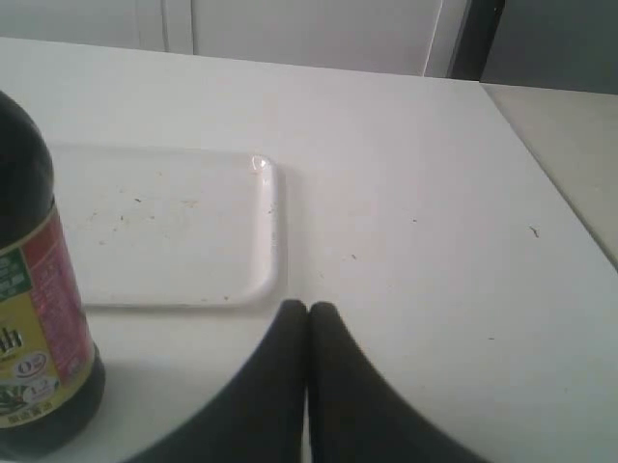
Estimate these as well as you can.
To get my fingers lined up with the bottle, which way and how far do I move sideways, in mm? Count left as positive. +106
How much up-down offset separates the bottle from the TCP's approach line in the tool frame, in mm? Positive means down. +62
